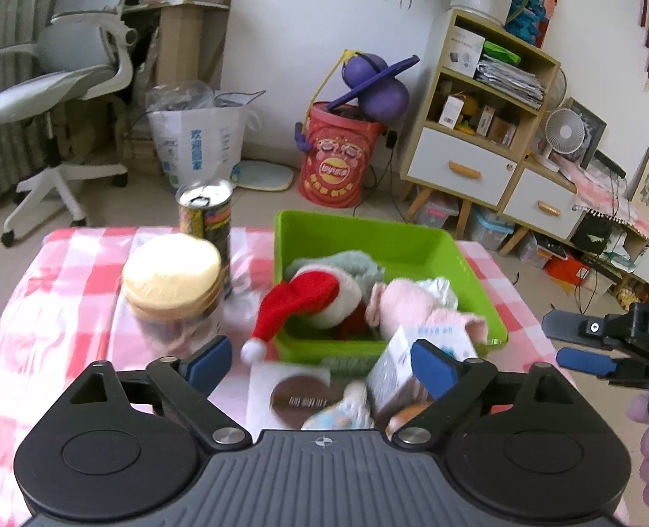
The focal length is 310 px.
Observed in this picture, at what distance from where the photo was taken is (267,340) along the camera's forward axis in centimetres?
22.1

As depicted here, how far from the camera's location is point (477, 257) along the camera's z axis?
0.53 m

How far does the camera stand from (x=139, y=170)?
107.1 centimetres

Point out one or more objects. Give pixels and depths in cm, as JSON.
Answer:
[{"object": "green bin", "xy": [366, 235], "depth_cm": 41.7}, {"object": "tabletop", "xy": [72, 273], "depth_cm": 31.0}]

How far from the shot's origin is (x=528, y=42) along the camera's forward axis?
0.72 metres

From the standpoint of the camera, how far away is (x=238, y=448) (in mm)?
55

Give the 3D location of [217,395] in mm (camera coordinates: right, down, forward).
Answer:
(-96, 119, 255)

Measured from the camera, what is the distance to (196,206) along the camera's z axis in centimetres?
25.4

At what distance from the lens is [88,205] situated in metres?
0.90

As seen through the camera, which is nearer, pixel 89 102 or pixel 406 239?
pixel 406 239

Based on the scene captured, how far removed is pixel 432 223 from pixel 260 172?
2.304 ft

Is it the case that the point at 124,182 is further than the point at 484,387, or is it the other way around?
the point at 124,182

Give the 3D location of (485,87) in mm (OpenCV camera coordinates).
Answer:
(481, -530, 746)

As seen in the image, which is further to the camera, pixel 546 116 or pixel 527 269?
pixel 527 269

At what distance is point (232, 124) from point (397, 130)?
61.3 centimetres

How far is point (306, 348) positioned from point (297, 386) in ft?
0.11

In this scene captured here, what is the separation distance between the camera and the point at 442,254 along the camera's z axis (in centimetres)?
43.2

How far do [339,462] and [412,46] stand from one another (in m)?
1.26
